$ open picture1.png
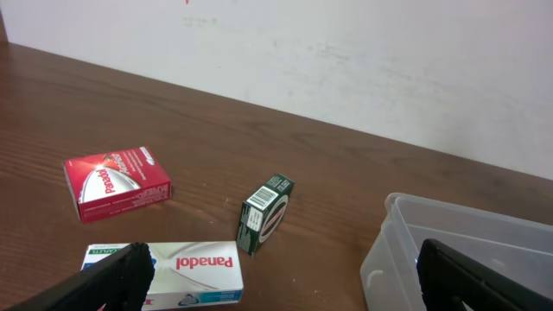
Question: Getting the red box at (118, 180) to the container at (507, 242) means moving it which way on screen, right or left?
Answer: Right.

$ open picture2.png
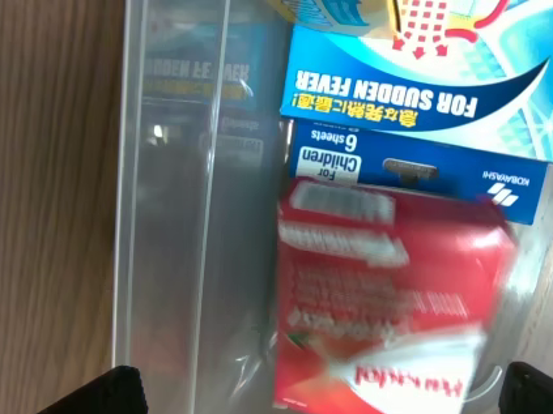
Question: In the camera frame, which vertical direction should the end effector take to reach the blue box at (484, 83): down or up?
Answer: Up.

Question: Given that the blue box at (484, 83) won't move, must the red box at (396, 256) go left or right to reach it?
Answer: Right.

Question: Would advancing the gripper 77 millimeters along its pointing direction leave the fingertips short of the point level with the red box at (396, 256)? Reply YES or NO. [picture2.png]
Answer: NO.

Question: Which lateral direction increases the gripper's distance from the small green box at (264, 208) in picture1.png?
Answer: Right.

